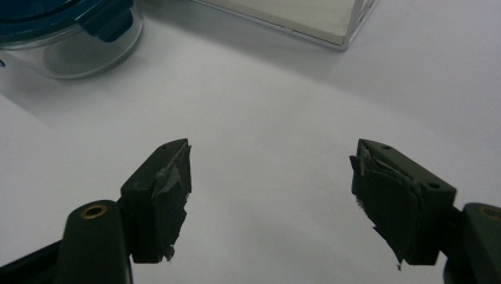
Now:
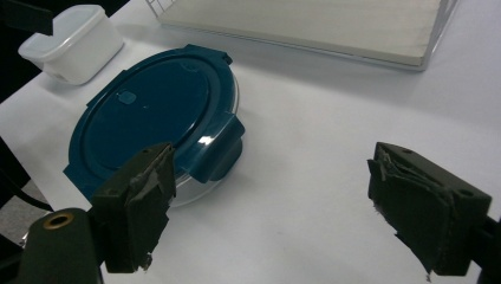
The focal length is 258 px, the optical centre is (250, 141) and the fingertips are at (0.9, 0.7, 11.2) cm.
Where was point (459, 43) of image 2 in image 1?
[377, 29]
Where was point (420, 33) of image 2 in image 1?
[344, 14]
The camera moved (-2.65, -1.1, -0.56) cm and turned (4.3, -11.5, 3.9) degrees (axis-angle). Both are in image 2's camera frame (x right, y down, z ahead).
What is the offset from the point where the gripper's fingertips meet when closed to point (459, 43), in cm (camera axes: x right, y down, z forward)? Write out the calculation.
In image 1: (377, 29)
Lens distortion: small
Without the rotation = (377, 29) rotated by (-4.3, 11.5, -3.9) degrees = (435, 28)
Disparity in x = 435 - 459 = -24 px
Pixels from centre = 435 - 250 = 185 px
Depth = (focal length * move right - pixels from centre * move ahead) / disparity = (258 * (-2.65) - 185 * (-0.56)) / (-24) = (-683.7 - (-103.6)) / (-24) = -580.1 / (-24) = 24.2 cm
Right of the camera: about 19.8 cm
Down from the camera: about -9.3 cm
Offset = (right, down, depth) - fingertips = (19.8, -9.3, 24.2) - (0.9, 0.7, 11.2) = (18.9, -10.0, 13.0) cm
Between the fingers? no
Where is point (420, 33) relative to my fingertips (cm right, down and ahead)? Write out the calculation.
In image 1: (344, 14)
Lens distortion: small
Without the rotation = (344, 14) rotated by (-4.3, 11.5, -3.9) degrees = (394, 18)
Disparity in x = 394 - 420 = -26 px
Pixels from centre = 394 - 250 = 144 px
Depth = (focal length * move right - pixels from centre * move ahead) / disparity = (258 * (-2.65) - 144 * (-0.56)) / (-26) = (-683.7 - (-80.64)) / (-26) = -603.06 / (-26) = 23.2 cm
Right of the camera: about 15.5 cm
Down from the camera: about -9.8 cm
Offset = (right, down, depth) - fingertips = (15.5, -9.8, 23.2) - (0.9, 0.7, 11.2) = (14.6, -10.5, 12.0) cm
Between the fingers? no
